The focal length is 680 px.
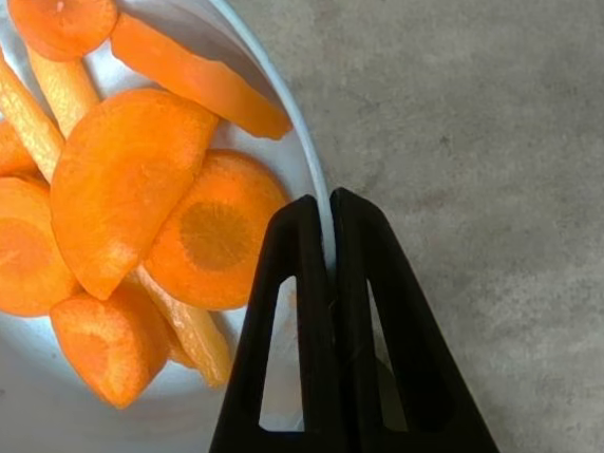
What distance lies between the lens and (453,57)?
0.684 m

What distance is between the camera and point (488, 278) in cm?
74.5

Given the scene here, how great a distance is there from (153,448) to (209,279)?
4.3 cm

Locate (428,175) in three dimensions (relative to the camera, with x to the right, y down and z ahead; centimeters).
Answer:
(13.1, -5.2, 71.7)

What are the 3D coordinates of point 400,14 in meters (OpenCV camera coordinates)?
(0.096, -0.209, 0.679)

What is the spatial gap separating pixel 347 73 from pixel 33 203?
57.4 centimetres

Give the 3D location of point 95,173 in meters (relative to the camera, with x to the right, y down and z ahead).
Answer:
(-0.044, -0.011, 0.144)

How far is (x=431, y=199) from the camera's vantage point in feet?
2.374

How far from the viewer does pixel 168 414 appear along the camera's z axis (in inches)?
6.40

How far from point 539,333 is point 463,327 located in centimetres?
8.3

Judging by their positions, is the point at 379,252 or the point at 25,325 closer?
the point at 379,252

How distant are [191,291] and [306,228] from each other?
0.142 ft

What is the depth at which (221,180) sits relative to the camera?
15.0 cm

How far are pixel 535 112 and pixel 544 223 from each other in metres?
0.117

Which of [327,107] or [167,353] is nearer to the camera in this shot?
[167,353]

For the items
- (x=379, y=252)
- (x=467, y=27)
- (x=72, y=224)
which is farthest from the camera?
(x=467, y=27)

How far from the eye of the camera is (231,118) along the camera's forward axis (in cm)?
14.5

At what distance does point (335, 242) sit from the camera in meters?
0.117

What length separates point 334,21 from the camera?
68.5cm

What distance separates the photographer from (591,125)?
27.21 inches

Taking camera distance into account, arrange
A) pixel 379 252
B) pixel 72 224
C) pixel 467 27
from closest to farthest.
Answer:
pixel 379 252 < pixel 72 224 < pixel 467 27

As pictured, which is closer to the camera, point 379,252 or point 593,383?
point 379,252

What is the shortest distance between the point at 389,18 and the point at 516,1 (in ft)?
0.400
